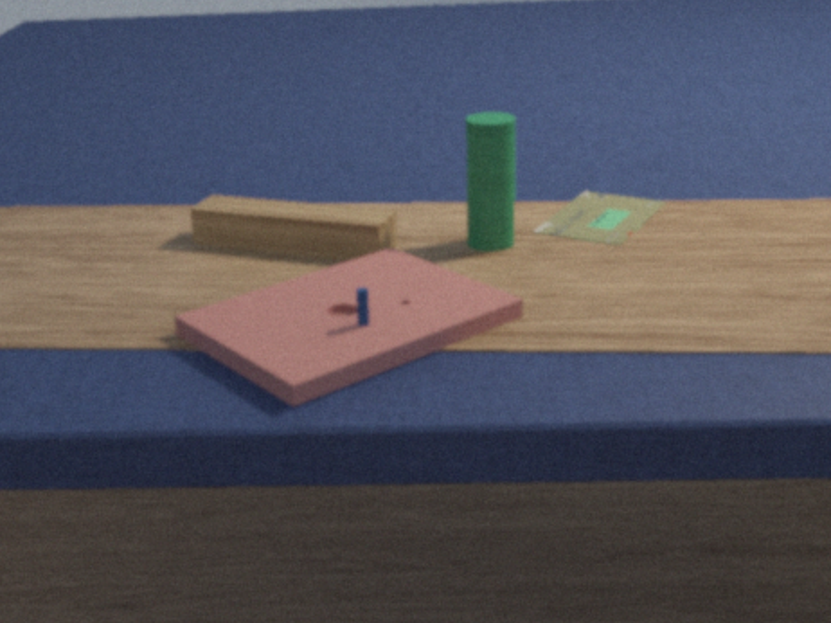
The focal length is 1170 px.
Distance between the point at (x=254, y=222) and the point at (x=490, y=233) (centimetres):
14 centimeters
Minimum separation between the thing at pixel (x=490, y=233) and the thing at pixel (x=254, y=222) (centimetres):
4 centimeters
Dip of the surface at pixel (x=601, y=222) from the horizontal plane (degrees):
0 degrees
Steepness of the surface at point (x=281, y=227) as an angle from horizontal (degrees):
89 degrees
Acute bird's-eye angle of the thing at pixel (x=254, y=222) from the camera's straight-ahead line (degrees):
70 degrees
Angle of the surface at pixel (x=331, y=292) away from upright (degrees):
90 degrees
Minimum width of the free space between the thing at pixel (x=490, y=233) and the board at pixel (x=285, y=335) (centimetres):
5 centimeters
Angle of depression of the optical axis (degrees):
23 degrees
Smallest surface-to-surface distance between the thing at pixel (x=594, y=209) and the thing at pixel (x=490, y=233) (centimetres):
2 centimeters
